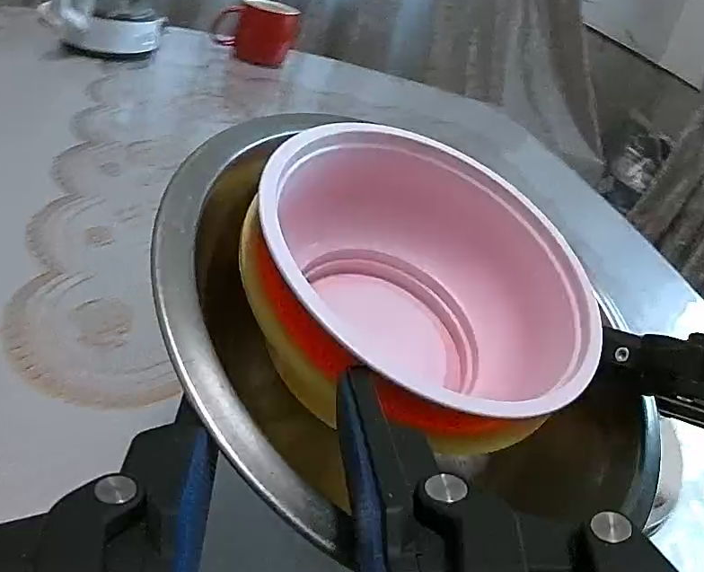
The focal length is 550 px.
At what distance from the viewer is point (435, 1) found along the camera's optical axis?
175.1 cm

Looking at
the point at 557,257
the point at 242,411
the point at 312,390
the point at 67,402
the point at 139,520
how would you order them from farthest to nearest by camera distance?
the point at 67,402 > the point at 557,257 > the point at 312,390 > the point at 242,411 > the point at 139,520

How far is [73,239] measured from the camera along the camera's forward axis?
316 mm

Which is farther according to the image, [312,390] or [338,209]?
[338,209]

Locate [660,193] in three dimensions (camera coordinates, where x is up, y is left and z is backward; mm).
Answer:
(403, -1499, -2329)

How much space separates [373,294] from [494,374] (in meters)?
0.049

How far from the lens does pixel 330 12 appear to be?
178.6 centimetres

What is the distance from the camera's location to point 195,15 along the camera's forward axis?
5.419 ft

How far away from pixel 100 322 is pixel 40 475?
3.95 inches

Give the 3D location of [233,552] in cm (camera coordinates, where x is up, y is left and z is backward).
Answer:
(-11.2, 4.6, -20.7)

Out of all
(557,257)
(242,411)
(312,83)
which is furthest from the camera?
(312,83)

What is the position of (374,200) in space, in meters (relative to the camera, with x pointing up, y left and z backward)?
(0.029, -0.008, -0.188)

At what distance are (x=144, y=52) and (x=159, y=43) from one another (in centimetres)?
3.1

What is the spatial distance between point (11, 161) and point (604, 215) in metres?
0.742

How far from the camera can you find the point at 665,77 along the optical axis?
2522 millimetres

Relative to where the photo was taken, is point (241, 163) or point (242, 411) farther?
point (241, 163)

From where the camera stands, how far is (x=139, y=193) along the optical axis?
383mm

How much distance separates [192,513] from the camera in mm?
78

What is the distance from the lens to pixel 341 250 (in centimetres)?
18.2

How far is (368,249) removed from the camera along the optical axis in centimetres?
18.9

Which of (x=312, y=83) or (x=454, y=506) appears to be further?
(x=312, y=83)

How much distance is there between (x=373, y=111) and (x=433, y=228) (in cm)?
57.6

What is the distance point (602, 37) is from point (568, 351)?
9.040ft
